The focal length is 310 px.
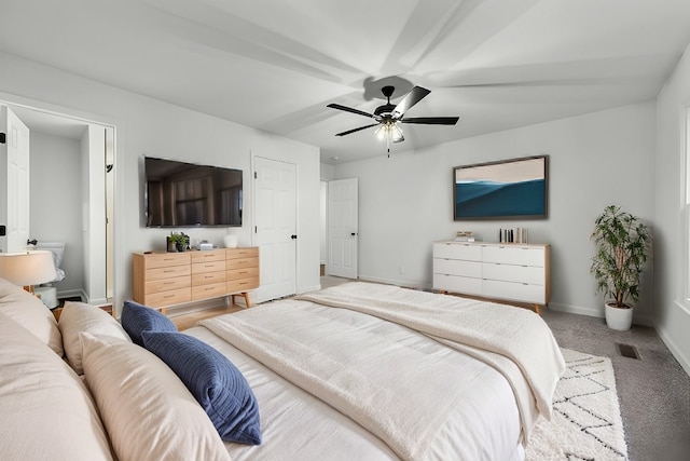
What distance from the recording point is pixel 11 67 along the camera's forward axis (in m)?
2.64

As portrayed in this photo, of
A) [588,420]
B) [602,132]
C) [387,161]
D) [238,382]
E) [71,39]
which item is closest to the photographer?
[238,382]

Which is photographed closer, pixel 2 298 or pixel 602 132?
pixel 2 298

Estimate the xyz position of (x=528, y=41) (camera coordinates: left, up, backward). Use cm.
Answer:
(-138, 142, -234)

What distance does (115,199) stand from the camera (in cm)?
327

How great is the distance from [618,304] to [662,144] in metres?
1.72

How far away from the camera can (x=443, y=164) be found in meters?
5.21

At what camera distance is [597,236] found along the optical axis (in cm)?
384

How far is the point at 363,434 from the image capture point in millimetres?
888

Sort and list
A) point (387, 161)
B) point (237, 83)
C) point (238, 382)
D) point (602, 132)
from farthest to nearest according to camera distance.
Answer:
1. point (387, 161)
2. point (602, 132)
3. point (237, 83)
4. point (238, 382)

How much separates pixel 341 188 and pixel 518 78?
4.07 metres

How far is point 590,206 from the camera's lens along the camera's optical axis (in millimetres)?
3924

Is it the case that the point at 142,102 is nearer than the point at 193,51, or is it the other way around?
the point at 193,51

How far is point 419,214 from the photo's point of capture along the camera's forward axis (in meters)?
5.53

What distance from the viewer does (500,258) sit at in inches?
164

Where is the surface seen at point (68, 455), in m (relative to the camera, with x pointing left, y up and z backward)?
(0.44, -0.35, -0.49)

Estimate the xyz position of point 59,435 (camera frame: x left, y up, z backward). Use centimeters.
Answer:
(47, -34, -51)

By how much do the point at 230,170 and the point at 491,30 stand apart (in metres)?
3.25

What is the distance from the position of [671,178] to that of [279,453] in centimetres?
394

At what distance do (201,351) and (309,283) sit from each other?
4.40 m

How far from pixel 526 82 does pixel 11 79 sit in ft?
15.1

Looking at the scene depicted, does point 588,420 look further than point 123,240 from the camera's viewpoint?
No

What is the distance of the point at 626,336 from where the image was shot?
3.15 metres
